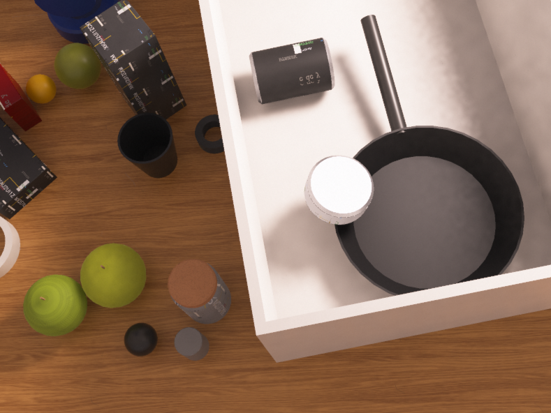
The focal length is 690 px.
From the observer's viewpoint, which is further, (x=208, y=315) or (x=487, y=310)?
(x=208, y=315)

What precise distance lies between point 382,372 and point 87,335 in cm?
38.8

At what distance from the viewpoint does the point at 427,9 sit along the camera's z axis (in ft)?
3.386

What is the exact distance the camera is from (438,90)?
98.6cm

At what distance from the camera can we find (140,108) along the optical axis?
94.9 centimetres

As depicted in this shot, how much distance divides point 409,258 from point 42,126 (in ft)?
1.865

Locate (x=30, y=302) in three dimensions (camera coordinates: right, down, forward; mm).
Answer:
(-307, 120, 866)

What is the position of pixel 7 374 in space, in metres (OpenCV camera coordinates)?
(-0.353, 0.221, 0.909)

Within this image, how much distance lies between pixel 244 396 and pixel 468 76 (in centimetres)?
54.3

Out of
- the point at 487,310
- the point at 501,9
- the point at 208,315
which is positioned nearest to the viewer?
the point at 487,310

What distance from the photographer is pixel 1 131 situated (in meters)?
0.990

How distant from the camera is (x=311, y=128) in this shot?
984 mm

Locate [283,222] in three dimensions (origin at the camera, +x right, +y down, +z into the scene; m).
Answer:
(0.011, 0.021, 0.941)

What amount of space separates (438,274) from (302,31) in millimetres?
416

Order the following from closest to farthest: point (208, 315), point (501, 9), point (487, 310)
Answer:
1. point (487, 310)
2. point (208, 315)
3. point (501, 9)

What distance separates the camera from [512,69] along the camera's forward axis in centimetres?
93.5

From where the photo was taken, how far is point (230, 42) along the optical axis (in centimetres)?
104.5

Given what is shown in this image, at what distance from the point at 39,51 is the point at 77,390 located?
525mm

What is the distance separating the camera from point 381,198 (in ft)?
3.068

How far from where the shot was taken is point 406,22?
1028 millimetres

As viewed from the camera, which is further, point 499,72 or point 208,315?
point 499,72

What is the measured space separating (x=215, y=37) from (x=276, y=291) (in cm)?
33.6
